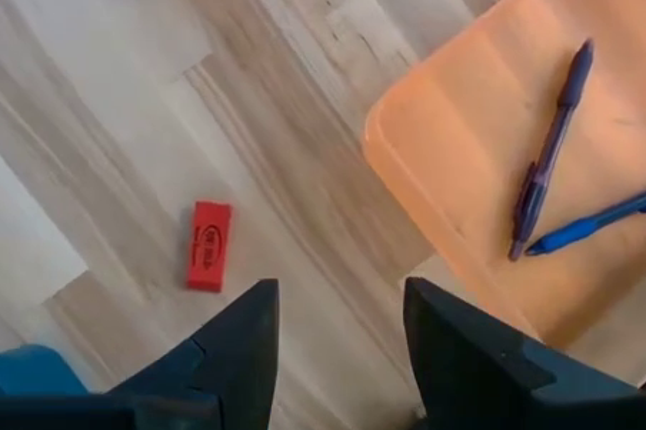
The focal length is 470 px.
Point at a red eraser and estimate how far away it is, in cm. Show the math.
Position in the image: (210, 247)
Edges: (203, 291), (213, 201)
Span in pixels = sqrt((213 - 203)**2 + (291 - 201)**2) = 91 px
Actual span ~ 5.0 cm
Depth = focal length * actual span / span in pixels = 470 * 5.0 / 91 = 25.8 cm
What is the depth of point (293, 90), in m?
0.27
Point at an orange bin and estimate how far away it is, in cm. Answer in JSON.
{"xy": [638, 46], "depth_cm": 29.0}
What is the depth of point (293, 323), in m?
0.27
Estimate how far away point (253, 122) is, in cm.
26.3
